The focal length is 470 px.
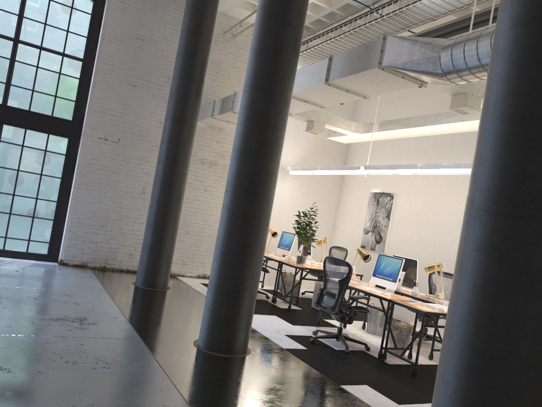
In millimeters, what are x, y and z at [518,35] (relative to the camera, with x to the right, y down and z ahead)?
(1134, -799, 2146)

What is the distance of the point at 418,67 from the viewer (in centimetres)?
408

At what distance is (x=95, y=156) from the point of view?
8.24m

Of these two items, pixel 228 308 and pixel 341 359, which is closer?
pixel 228 308

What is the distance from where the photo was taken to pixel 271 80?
4.75 m

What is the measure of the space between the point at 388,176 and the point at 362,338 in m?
3.95

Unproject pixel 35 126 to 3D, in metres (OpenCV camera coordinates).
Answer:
(-4.02, -1.44, 8.00)

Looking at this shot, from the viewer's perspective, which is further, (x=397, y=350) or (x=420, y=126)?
(x=420, y=126)

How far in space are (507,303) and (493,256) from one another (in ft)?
0.68

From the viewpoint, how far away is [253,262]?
15.7 ft

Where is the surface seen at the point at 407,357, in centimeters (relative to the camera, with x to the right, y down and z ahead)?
(172, 184, 591)

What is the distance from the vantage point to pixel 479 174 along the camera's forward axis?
2.23 meters

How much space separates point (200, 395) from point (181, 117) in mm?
4927

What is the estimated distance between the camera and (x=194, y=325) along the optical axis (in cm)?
566

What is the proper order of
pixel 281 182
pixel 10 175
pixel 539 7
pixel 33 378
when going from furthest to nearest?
1. pixel 281 182
2. pixel 10 175
3. pixel 33 378
4. pixel 539 7

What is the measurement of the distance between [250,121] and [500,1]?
279 centimetres

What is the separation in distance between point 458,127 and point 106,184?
19.2 feet

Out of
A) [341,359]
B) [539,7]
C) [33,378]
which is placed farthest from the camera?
[341,359]

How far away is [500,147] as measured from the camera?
2.13 metres

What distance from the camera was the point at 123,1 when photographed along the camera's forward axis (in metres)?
8.28

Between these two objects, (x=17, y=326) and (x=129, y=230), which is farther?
(x=129, y=230)

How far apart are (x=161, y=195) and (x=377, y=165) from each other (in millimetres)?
3410

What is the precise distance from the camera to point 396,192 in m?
9.17
